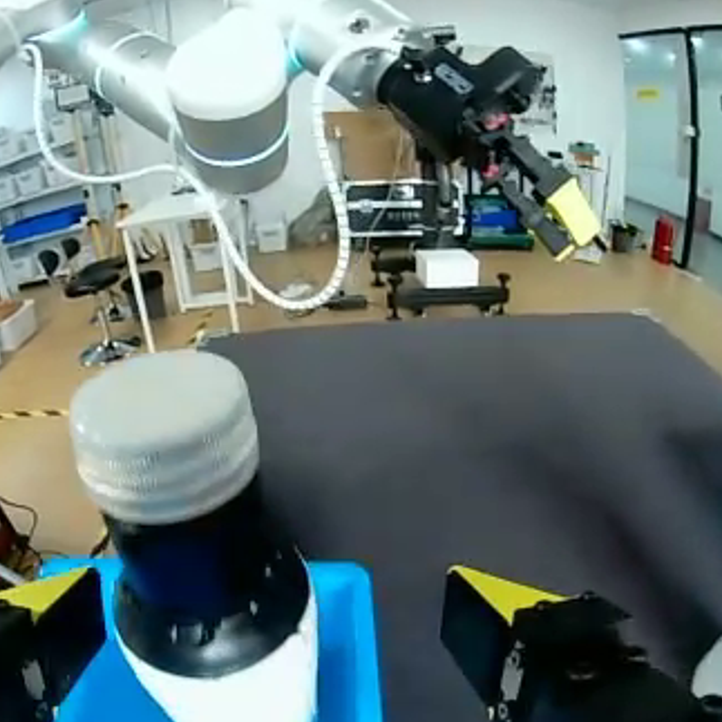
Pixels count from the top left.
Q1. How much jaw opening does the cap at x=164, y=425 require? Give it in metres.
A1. 0.036 metres.

